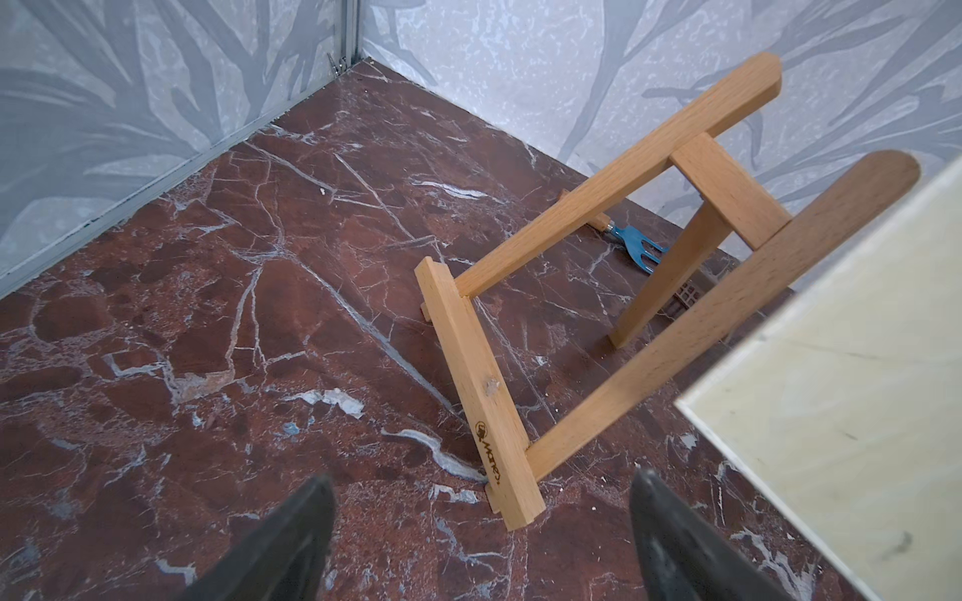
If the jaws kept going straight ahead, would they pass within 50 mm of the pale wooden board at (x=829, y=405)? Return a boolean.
False
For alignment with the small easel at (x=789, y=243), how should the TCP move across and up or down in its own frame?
Right: 13.4 cm, then up: 4.3 cm.
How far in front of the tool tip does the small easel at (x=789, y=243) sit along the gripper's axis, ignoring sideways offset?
7.7 cm.
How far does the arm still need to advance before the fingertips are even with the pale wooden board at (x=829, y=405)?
1.2 cm.
